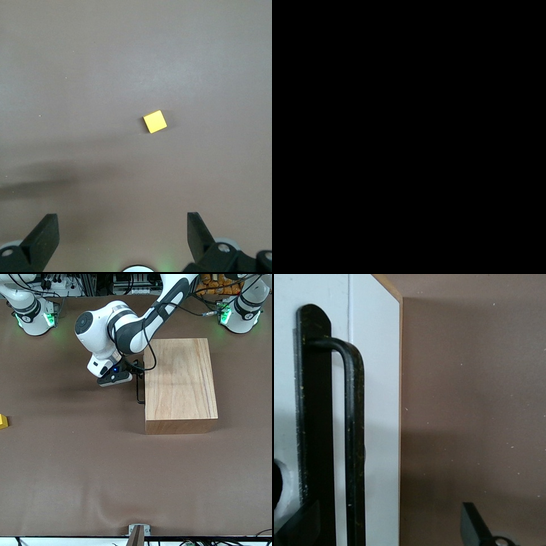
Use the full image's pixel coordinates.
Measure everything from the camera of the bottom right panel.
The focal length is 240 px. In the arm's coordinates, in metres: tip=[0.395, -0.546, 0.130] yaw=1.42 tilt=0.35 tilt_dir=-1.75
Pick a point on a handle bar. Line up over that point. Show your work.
Handle bar: pixel (353, 460)
Going straight down, the gripper lands at: (436, 467)
Offset right in the image ≈ -0.013 m
Offset up in the image ≈ 0.044 m
Image right, in the arm's axes = (cos(yaw), sin(yaw)) = (cos(1.42), sin(1.42)) = (0.150, 0.989)
Image up, in the arm's axes = (-sin(yaw), cos(yaw)) = (-0.989, 0.150)
Move = offset right × image right + offset up × image up = -0.013 × (0.150, 0.989) + 0.044 × (-0.989, 0.150) = (-0.045, -0.006) m
New position = tip + move = (0.395, -0.546) + (-0.045, -0.006) = (0.350, -0.552) m
Distance to move = √((-0.045)² + (-0.006)²) = 0.045 m
Lined up to begin with (within 0.02 m)? 0.045 ≥ 0.02, so no
